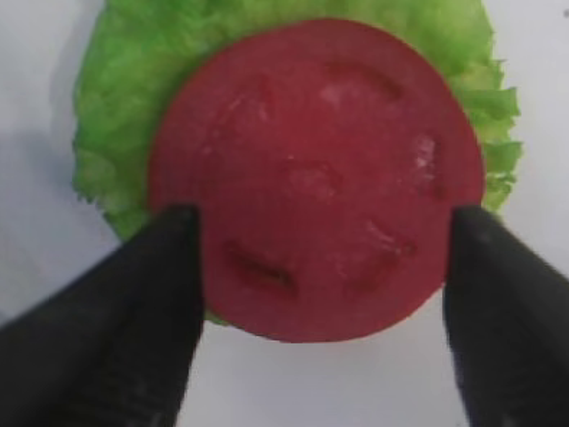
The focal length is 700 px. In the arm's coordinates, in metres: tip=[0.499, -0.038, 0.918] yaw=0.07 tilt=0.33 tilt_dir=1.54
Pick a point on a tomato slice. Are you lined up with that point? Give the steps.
Tomato slice: at (314, 176)
Going straight down, the gripper lands at: (319, 205)
Error right in the image ≈ -0.001 m
Error up in the image ≈ 0.007 m
Image right, in the arm's axes = (cos(yaw), sin(yaw)) = (cos(0.07), sin(0.07)) = (0.998, 0.070)
Image up, in the arm's axes = (-sin(yaw), cos(yaw)) = (-0.070, 0.998)
Move = error right × image right + error up × image up = -0.001 × (0.998, 0.070) + 0.007 × (-0.070, 0.998) = (-0.001, 0.007) m
New position = tip + move = (0.499, -0.038) + (-0.001, 0.007) = (0.498, -0.031) m
Length of the move = √((-0.001)² + 0.007²) = 0.007 m
Lined up (within 0.02 m)? 0.007 < 0.02, so yes
